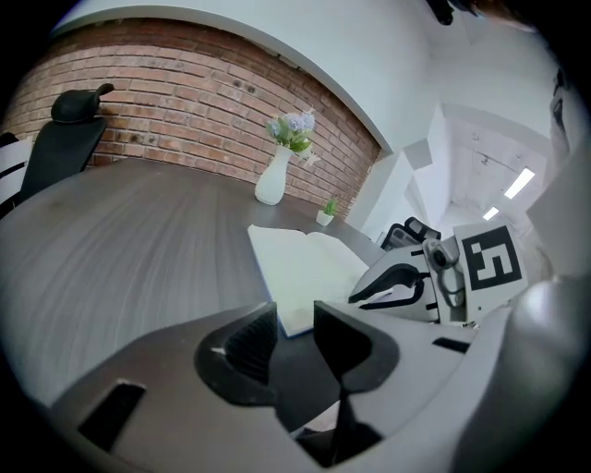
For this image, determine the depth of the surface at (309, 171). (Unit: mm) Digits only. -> 858
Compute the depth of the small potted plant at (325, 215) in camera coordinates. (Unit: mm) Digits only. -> 534
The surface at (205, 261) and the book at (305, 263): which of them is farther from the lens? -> book at (305, 263)
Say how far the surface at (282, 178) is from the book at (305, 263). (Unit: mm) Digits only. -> 347
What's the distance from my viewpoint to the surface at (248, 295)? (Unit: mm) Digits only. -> 150
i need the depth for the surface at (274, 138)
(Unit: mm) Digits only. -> 411
